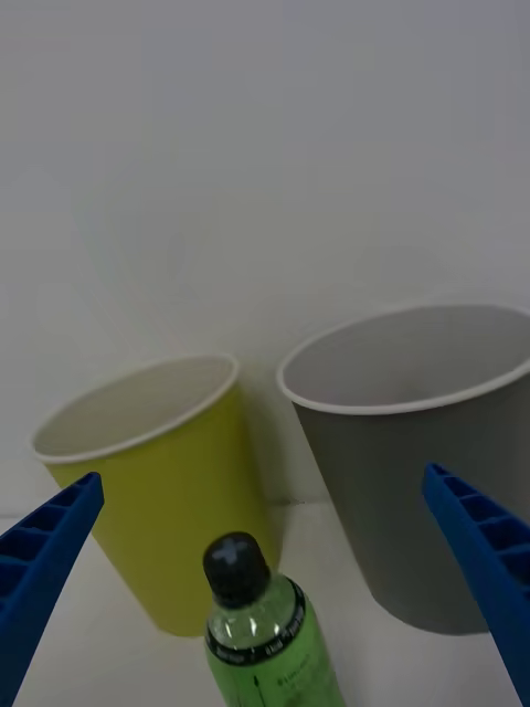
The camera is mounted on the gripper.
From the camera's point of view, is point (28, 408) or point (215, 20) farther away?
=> point (28, 408)
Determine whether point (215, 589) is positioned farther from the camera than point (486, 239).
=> No.
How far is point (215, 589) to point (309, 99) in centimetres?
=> 38.4
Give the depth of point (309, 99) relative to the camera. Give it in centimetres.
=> 37.8
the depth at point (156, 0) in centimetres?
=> 37.8
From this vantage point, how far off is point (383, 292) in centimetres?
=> 42.8
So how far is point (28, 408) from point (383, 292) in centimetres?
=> 51.5
